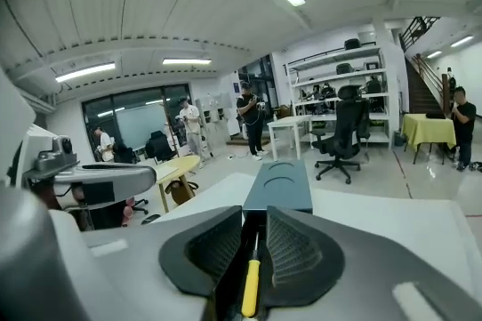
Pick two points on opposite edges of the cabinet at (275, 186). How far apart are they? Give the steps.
Physical span ≈ 14.6 cm
Edges: (251, 188), (308, 185)
Span in the image = √((308 - 251)² + (188 - 185)²) = 57 px
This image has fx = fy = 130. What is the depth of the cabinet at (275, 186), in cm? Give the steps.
Depth = focal length · physical span / span in the image = 130 · 14.6 / 57 = 33.3 cm
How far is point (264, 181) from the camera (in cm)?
36.1
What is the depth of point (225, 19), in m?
1.94
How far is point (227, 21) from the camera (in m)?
2.03
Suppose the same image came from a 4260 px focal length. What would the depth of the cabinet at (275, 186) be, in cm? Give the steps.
Depth = focal length · physical span / span in the image = 4260 · 14.6 / 57 = 1091.2 cm
